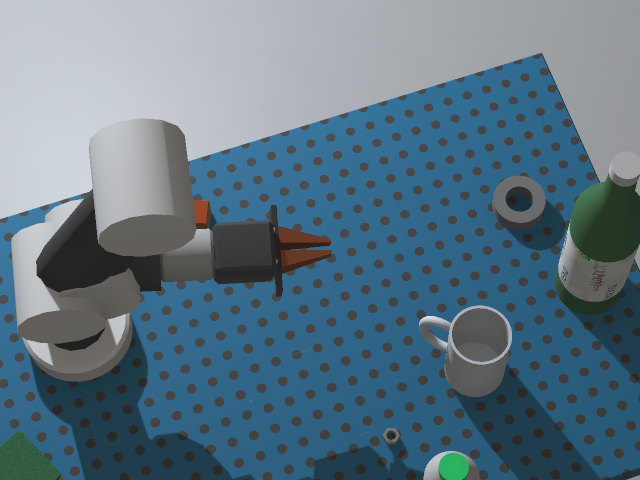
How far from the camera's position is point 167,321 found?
187.8cm

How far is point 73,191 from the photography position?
2.829 meters

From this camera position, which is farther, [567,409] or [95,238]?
[567,409]

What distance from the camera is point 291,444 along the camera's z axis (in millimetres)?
1816

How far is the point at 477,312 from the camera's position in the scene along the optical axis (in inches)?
69.80

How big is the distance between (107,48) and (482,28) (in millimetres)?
662

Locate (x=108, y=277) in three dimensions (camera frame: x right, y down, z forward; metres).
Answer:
(-0.213, 0.038, 1.681)

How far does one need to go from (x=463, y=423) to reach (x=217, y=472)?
0.896 ft

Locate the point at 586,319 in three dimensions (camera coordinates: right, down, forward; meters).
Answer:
(0.299, 0.089, 1.867)

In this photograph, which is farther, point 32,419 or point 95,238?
point 32,419

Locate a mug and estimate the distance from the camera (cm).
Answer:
(475, 343), 185.4 cm

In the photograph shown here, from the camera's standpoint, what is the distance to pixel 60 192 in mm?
2828

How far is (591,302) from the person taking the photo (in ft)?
6.023

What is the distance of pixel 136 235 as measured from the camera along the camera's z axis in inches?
60.87

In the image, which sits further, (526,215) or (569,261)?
(526,215)

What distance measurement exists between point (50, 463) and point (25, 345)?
142 mm

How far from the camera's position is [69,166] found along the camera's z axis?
2.848 m

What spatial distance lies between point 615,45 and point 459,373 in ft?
4.227

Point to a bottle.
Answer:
(601,240)
